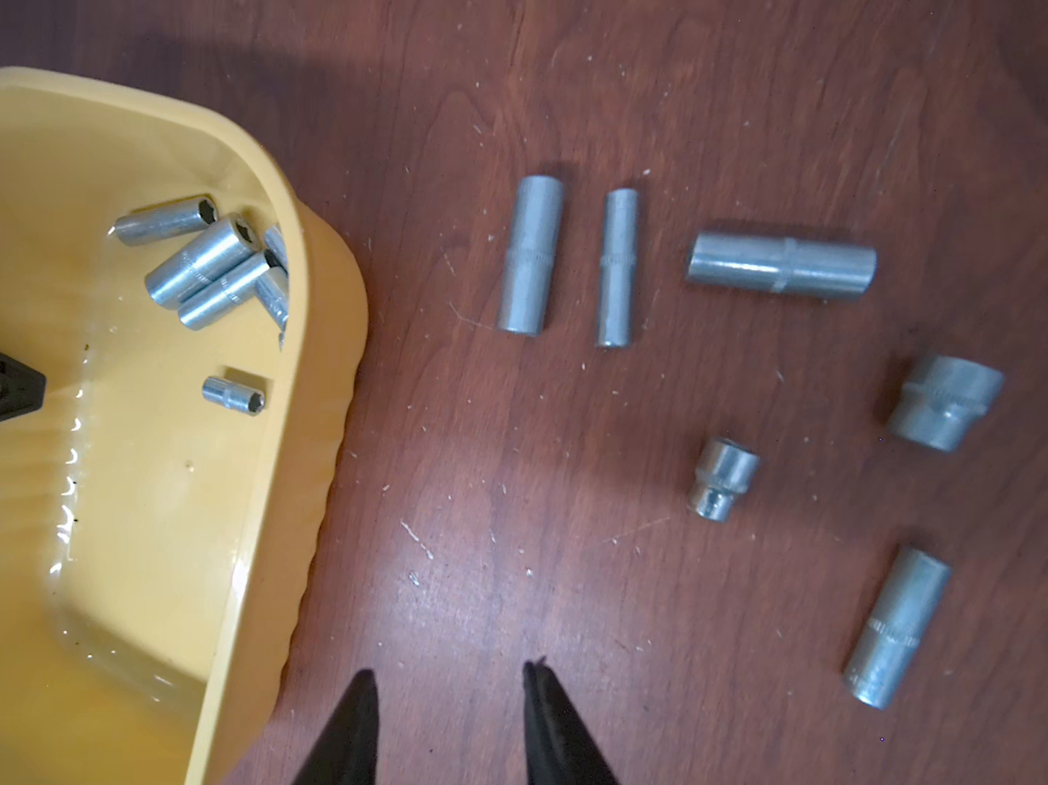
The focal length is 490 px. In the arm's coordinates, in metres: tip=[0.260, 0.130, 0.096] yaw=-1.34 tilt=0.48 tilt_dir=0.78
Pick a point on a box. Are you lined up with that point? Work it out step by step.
Box: pixel (13, 559)
Spot straight below the gripper: (527, 557)
Error right in the picture ≈ -0.235 m
Error up in the picture ≈ -0.017 m
Picture right, in the arm's axes = (cos(yaw), sin(yaw)) = (cos(-1.34), sin(-1.34)) = (0.229, -0.973)
Picture up, in the arm's axes = (-sin(yaw), cos(yaw)) = (0.973, 0.229)
Move = error right · picture right + error up · picture up = -0.235 · (0.229, -0.973) + (-0.017) · (0.973, 0.229) = (-0.070, 0.225) m
Goal = tip + move = (0.260, 0.130) + (-0.070, 0.225) = (0.190, 0.355) m
Length of the move = √((-0.070)² + 0.225²) = 0.236 m
Lined up (within 0.02 m)? 0.236 ≥ 0.02, so no
